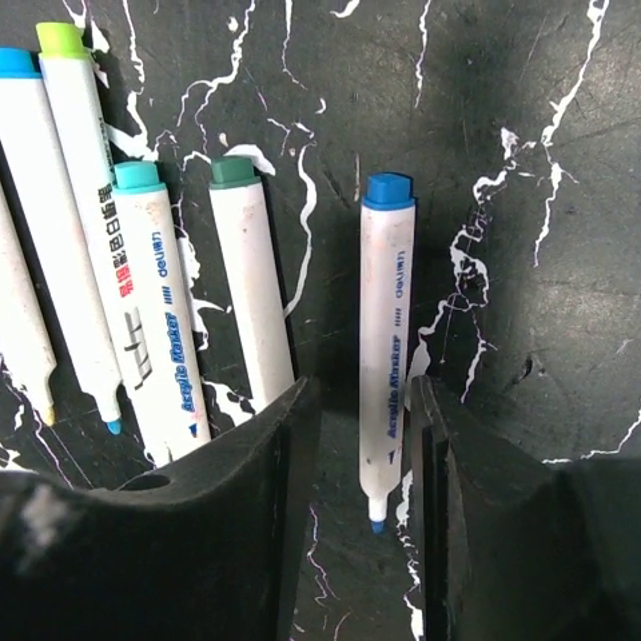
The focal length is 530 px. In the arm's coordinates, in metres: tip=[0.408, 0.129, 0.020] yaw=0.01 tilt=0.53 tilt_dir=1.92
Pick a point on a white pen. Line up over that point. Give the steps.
White pen: pixel (11, 80)
Spot straight below the gripper: (365, 384)
Offset right in the image ≈ -0.084 m
Offset up in the image ≈ 0.078 m
Image right, in the arm's axes = (cos(yaw), sin(yaw)) = (cos(0.01), sin(0.01)) = (1.000, 0.010)
Image up, in the arm's axes = (-sin(yaw), cos(yaw)) = (-0.010, 1.000)
Move = offset right × image right + offset up × image up = -0.084 × (1.000, 0.010) + 0.078 × (-0.010, 1.000) = (-0.085, 0.077) m
Goal = tip + move = (0.408, 0.129) + (-0.085, 0.077) = (0.323, 0.206) m
Length of the move = √((-0.085)² + 0.077²) = 0.115 m
Lined up already (within 0.02 m)? 0.115 ≥ 0.02, so no
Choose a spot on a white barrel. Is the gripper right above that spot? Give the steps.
White barrel: pixel (387, 219)
Spot straight below the gripper: (365, 384)
Offset right in the image ≈ 0.007 m
Offset up in the image ≈ 0.048 m
Image right, in the arm's axes = (cos(yaw), sin(yaw)) = (cos(0.01), sin(0.01)) = (1.000, 0.010)
Image up, in the arm's axes = (-sin(yaw), cos(yaw)) = (-0.010, 1.000)
Move = offset right × image right + offset up × image up = 0.007 × (1.000, 0.010) + 0.048 × (-0.010, 1.000) = (0.007, 0.048) m
Goal = tip + move = (0.408, 0.129) + (0.007, 0.048) = (0.415, 0.177) m
Length of the move = √(0.007² + 0.048²) = 0.049 m
Lined up (within 0.02 m)? 0.049 ≥ 0.02, so no
